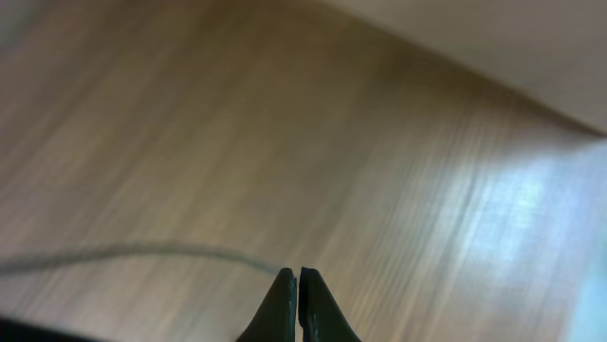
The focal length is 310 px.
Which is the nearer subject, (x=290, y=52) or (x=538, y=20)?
(x=538, y=20)

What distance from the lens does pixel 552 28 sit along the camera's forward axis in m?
0.322

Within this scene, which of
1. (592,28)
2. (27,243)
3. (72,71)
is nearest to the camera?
(592,28)

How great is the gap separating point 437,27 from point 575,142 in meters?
0.241

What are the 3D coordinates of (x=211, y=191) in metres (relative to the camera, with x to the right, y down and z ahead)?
(-0.110, 0.026, 0.378)

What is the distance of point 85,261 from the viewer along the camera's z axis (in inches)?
13.95

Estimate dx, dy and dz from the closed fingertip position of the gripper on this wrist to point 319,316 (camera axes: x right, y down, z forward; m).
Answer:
(0.004, -0.005, -0.031)

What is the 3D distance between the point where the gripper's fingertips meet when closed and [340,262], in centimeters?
28.1

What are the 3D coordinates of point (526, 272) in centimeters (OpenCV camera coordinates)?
(27.2, 12.2, 36.6)

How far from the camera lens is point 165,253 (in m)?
0.359

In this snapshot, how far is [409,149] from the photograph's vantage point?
1.305 ft

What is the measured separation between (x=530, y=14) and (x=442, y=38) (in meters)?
0.100

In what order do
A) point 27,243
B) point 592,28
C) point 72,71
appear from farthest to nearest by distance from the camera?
point 72,71, point 27,243, point 592,28

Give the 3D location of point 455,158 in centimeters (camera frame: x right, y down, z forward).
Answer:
(20.1, -1.6, 39.7)

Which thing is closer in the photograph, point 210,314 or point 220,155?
point 210,314

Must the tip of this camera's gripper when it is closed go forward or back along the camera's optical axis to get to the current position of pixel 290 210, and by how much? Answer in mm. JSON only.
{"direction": "forward", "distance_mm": 280}

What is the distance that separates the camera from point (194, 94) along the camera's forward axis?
0.408m

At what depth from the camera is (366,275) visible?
1.178 feet

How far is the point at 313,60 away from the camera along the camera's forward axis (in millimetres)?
425

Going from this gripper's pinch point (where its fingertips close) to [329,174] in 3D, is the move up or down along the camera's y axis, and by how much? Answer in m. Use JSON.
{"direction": "up", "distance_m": 0.030}

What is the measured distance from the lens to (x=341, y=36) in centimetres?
43.5

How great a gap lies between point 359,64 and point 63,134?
1.315 feet

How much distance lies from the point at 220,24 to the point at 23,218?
1.148ft

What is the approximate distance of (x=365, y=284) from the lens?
357 mm

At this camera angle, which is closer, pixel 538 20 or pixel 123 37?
pixel 538 20

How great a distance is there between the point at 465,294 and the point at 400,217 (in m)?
0.115

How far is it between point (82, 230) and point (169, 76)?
0.220 meters
